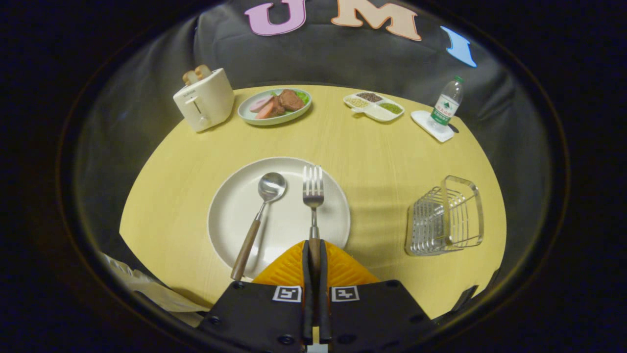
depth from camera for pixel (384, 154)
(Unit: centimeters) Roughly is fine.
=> about 32cm
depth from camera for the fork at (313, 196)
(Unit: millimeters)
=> about 169mm
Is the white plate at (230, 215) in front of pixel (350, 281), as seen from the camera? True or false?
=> false
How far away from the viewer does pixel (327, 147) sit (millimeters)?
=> about 330mm
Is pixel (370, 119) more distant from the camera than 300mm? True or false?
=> true
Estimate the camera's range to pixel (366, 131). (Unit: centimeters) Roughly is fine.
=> about 36cm
